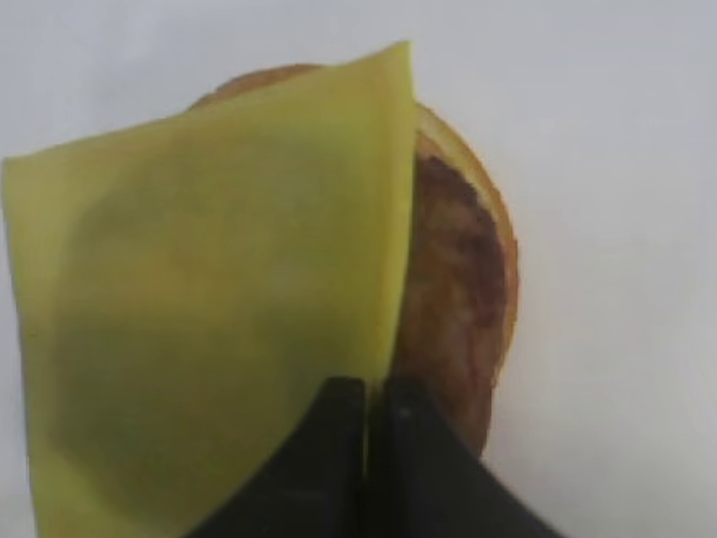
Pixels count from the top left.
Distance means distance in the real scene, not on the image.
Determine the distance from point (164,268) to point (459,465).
about 0.080 m
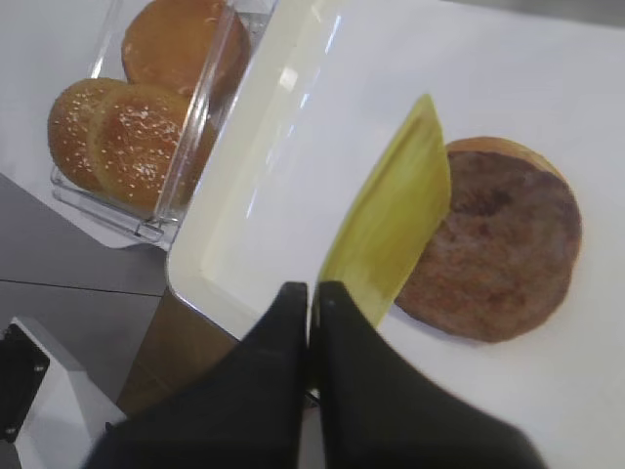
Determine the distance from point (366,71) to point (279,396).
about 0.278 m
